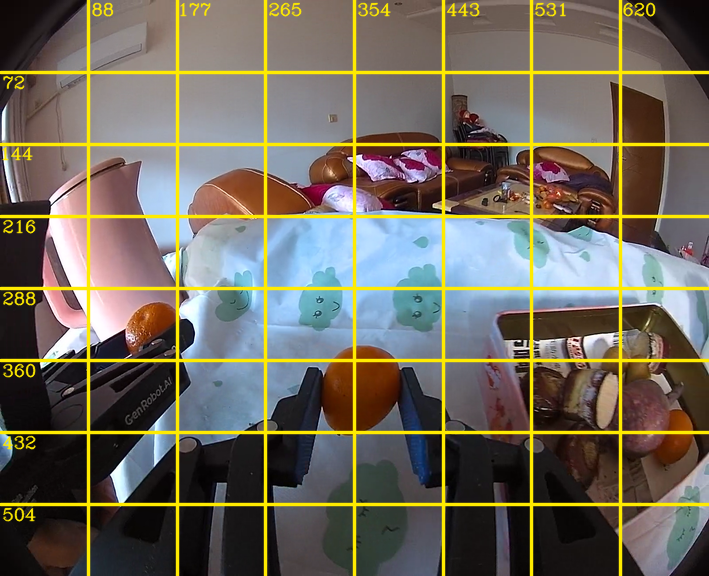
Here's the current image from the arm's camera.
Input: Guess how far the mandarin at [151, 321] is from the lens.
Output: 0.141 metres or so.
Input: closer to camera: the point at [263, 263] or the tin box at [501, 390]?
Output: The tin box at [501, 390] is nearer.
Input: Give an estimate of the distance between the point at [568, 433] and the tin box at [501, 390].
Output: approx 0.049 metres
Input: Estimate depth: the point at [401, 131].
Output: It's 2.928 metres away.
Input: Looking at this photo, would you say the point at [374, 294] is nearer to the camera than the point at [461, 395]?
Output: No.
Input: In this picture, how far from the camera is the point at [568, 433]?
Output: Roughly 0.100 metres from the viewpoint.
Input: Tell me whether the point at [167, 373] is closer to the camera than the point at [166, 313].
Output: Yes.
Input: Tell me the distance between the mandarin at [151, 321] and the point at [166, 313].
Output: Just about 0.014 metres.
